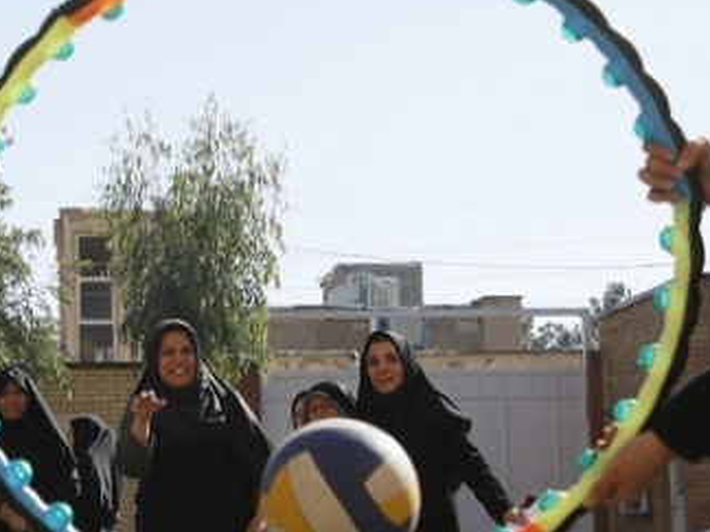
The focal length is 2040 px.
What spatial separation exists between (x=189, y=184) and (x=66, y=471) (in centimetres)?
1325

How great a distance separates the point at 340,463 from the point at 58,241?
31.6 m

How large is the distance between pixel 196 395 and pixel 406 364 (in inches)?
45.3

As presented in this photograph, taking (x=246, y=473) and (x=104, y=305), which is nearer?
(x=246, y=473)

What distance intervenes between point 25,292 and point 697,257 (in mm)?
27759

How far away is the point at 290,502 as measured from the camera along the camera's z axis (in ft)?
16.5

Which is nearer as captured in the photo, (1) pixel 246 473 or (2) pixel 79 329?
(1) pixel 246 473

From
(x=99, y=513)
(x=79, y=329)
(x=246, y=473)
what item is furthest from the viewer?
(x=79, y=329)

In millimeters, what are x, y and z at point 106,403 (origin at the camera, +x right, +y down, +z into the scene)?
(-4256, 2364, 34685)

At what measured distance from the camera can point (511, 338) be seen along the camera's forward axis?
3086 cm

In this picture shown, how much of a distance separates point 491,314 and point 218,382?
2.58m

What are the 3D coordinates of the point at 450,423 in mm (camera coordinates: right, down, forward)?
(493, 820, 10627)

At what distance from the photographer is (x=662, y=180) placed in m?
4.37

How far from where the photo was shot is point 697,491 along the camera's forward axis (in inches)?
1221

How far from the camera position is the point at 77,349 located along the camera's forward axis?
42642 mm

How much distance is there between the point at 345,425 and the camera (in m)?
5.25

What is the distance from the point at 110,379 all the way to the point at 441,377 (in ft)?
58.8

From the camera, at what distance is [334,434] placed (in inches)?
204

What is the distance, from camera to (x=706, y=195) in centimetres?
426

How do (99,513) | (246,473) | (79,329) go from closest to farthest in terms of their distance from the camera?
(246,473) < (99,513) < (79,329)

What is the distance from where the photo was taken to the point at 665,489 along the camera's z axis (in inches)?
1257

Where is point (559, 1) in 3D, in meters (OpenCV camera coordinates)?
(0.46, -0.60, 4.66)
